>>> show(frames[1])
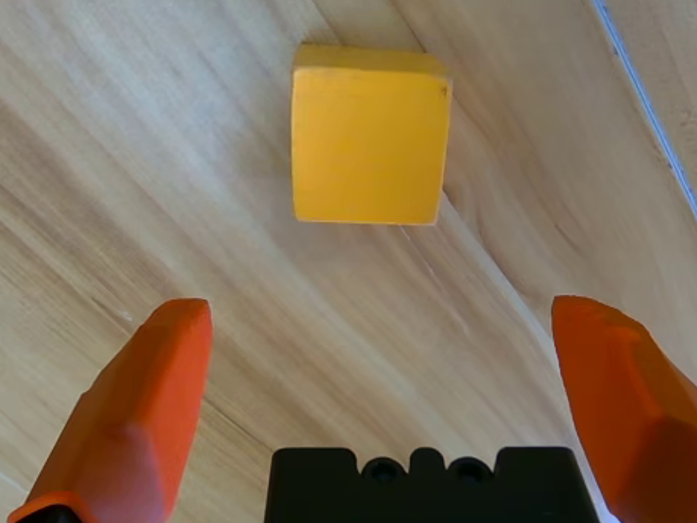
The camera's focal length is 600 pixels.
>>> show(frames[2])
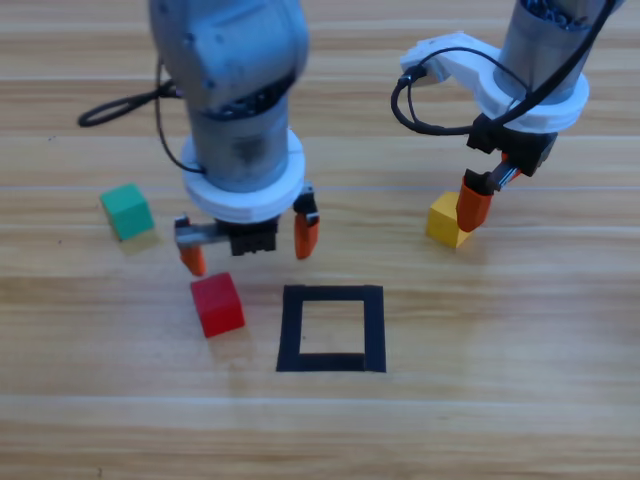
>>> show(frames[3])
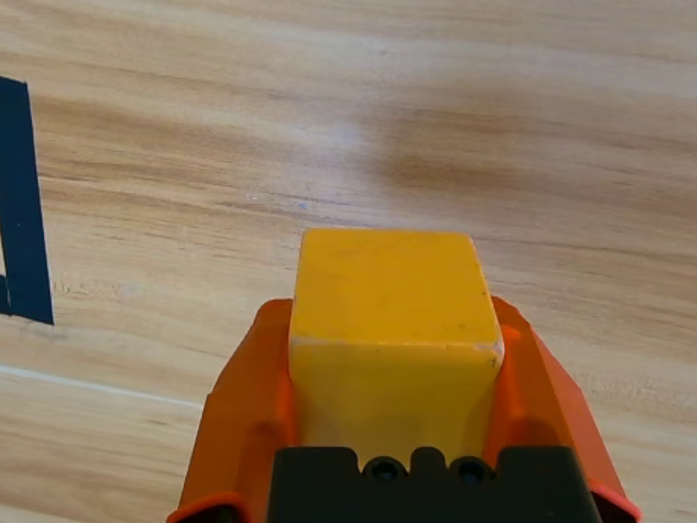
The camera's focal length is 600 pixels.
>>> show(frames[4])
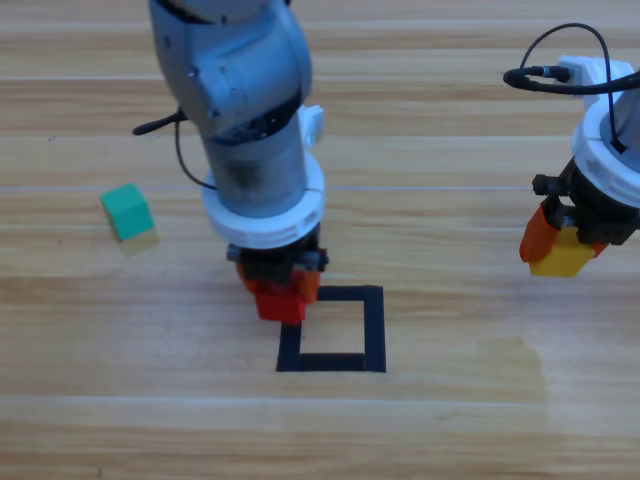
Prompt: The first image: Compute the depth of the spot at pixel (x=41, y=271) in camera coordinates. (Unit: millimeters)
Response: Roughly 207 millimetres from the viewpoint.

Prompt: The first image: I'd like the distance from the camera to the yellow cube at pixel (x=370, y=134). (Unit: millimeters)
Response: I'd estimate 147 millimetres.

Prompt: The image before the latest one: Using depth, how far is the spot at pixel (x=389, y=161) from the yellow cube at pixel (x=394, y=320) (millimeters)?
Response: That's roughly 103 millimetres.

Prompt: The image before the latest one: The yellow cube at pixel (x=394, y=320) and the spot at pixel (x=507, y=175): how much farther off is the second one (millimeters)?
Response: 87 millimetres behind.

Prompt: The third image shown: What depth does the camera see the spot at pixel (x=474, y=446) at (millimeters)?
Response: Looks like 124 millimetres.

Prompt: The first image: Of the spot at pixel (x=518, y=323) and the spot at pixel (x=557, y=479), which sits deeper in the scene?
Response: The spot at pixel (x=518, y=323), I'd say.

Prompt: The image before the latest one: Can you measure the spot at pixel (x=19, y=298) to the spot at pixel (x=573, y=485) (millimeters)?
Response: It comes to 251 millimetres.

